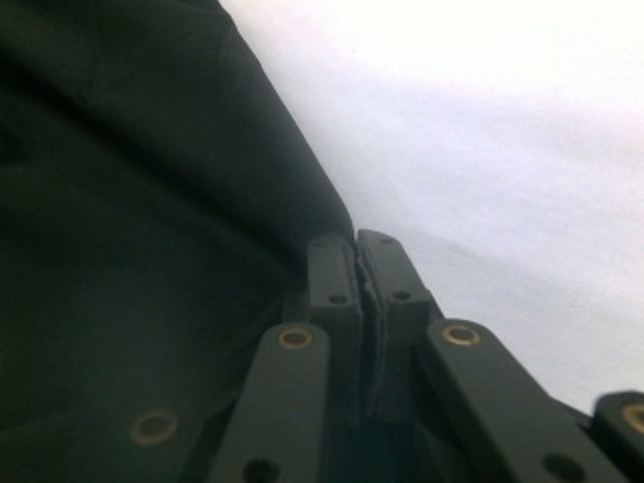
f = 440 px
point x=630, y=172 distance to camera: 13.4 centimeters.
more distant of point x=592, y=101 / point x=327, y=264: Point x=592, y=101.
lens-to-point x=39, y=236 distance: 13.5 centimeters.
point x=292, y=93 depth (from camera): 15.8 centimeters.
